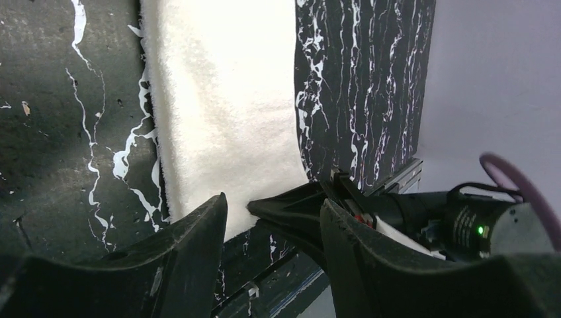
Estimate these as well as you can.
Please check if the fingers are aligned to the white towel located at (221, 42) within 2.6 cm. (Y/N)
N
Robot, how far forward along the gripper's pointing direction is the white towel located at (221, 42) from your fingertips?
14.2 cm
